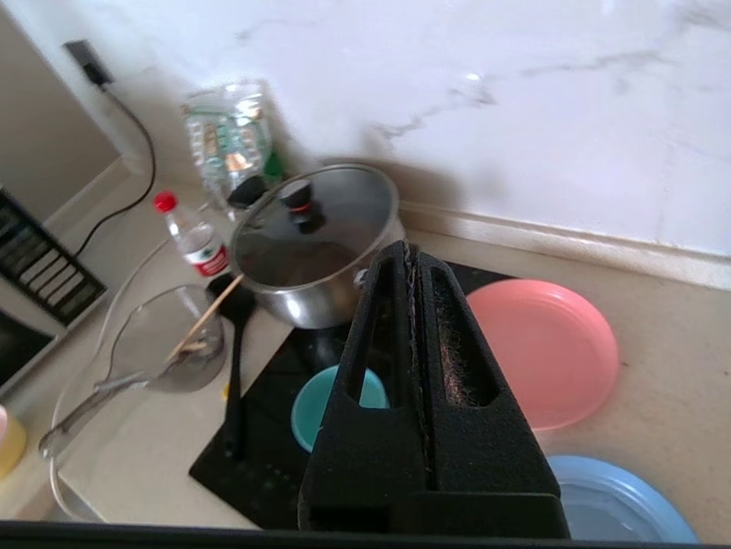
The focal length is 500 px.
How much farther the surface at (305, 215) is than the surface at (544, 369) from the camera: 92 millimetres.
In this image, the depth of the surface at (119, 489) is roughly 581 millimetres.
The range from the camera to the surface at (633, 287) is 592 millimetres.
